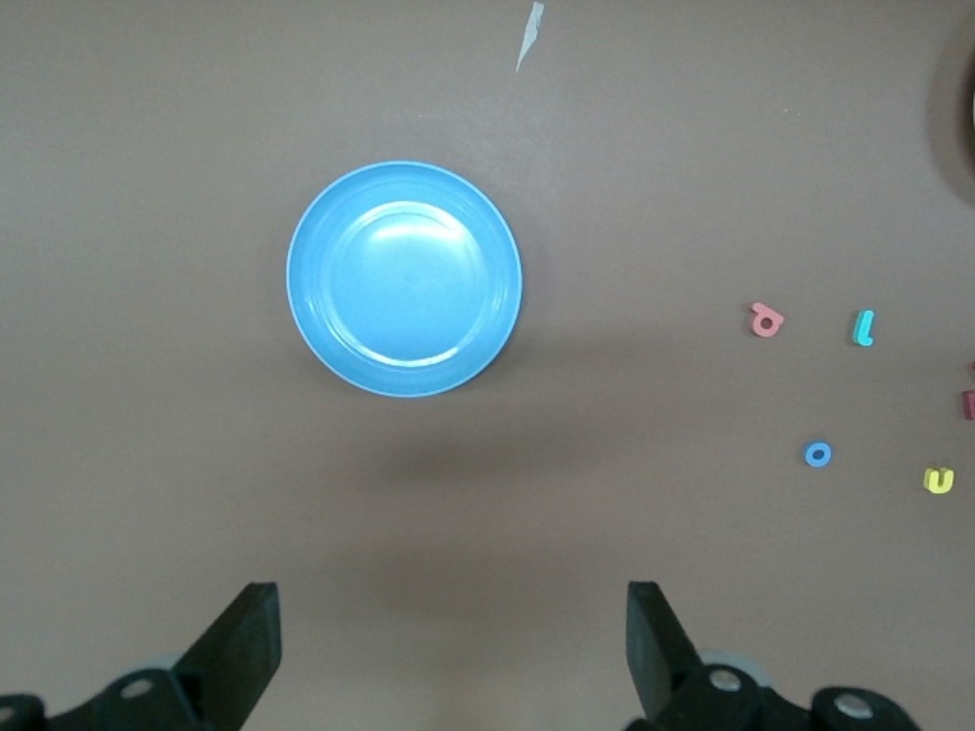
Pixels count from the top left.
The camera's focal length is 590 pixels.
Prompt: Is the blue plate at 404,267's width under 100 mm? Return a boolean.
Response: false

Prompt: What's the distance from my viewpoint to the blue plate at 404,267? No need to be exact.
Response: ~51 cm

